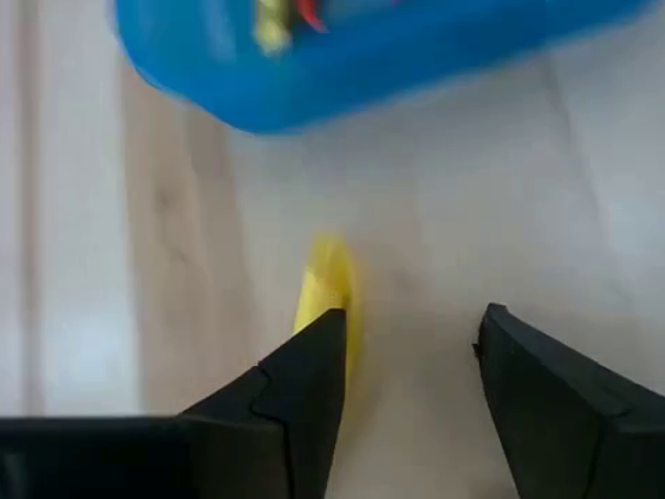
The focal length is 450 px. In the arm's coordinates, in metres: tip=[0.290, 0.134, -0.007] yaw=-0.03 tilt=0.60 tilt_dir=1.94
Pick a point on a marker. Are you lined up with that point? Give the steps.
Marker: at (329, 283)
Where the gripper would land, going straight down: (417, 328)
Offset right in the picture: about -0.020 m
Offset up in the picture: about 0.011 m
Picture right, in the arm's axes = (cos(yaw), sin(yaw)) = (cos(-0.03), sin(-0.03)) = (1.000, -0.030)
Picture up, in the arm's axes = (-sin(yaw), cos(yaw)) = (0.030, 1.000)
Move = offset right * picture right + offset up * picture up = -0.020 * (1.000, -0.030) + 0.011 * (0.030, 1.000) = (-0.020, 0.012) m
Target = tip + move = (0.290, 0.134) + (-0.020, 0.012) = (0.270, 0.146) m
Length of the move = sqrt((-0.020)^2 + 0.012^2) = 0.023 m
Lined up (within 0.02 m)? 0.023 >= 0.02, so no
